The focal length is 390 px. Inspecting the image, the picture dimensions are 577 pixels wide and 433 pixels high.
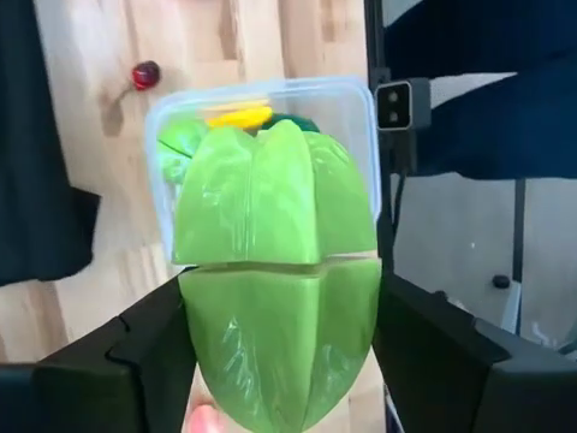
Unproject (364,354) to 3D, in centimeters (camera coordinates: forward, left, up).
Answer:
(9.4, -1.8, -3.3)

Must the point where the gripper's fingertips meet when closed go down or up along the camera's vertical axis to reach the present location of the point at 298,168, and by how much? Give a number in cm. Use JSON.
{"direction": "up", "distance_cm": 3.0}

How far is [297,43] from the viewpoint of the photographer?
360 millimetres

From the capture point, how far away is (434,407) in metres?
0.075

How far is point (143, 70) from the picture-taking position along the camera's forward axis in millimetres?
285

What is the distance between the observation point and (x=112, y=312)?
318mm

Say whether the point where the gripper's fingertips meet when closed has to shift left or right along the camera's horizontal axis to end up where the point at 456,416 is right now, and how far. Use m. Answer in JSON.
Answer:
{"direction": "right", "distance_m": 0.028}

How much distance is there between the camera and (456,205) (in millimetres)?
1685

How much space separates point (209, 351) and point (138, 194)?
25.1 centimetres

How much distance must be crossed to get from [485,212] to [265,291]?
6.239 ft

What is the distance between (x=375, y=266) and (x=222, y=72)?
0.285m

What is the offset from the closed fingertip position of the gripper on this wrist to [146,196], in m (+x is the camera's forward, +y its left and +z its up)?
(0.205, 0.119, 0.036)

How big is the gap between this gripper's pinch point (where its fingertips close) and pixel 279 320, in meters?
0.027

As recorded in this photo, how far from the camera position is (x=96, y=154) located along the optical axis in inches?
11.50

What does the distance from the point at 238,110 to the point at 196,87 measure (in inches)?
1.85

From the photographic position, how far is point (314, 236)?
3.16 inches

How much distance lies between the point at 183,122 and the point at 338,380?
0.235 metres

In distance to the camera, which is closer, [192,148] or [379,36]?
[192,148]

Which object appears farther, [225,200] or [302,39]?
[302,39]

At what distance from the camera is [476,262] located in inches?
71.15

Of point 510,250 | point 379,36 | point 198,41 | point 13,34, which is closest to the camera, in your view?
point 13,34

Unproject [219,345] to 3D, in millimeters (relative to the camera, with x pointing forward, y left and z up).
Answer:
(88, 16, -30)

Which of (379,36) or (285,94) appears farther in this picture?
(379,36)

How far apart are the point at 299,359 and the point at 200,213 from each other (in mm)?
39

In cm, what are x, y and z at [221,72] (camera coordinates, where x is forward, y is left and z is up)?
(33.1, 5.8, 12.3)

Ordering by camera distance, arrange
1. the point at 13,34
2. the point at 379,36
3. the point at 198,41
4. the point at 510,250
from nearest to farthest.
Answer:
the point at 13,34 → the point at 198,41 → the point at 379,36 → the point at 510,250

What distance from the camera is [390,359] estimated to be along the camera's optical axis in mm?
91
